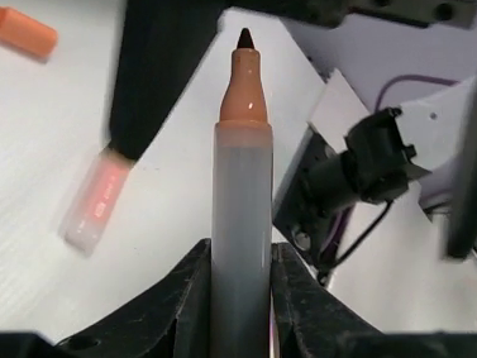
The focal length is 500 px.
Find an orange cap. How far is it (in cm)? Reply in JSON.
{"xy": [20, 30], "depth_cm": 35.6}
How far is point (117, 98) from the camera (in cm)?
11.4
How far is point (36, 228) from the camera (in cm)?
32.6
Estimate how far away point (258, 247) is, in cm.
11.8
